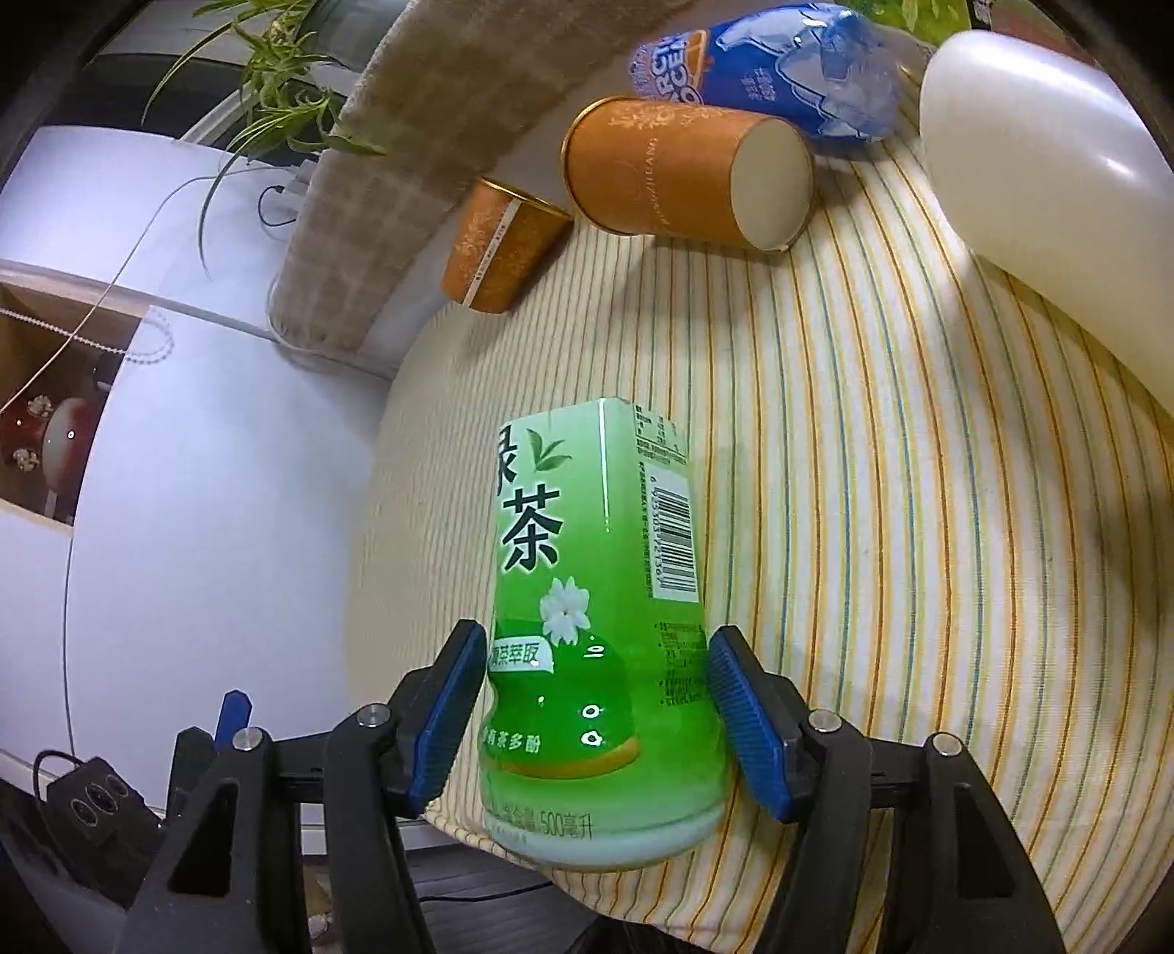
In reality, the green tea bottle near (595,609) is 5.3 centimetres wide.
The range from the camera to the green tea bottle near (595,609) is 9.6 centimetres.
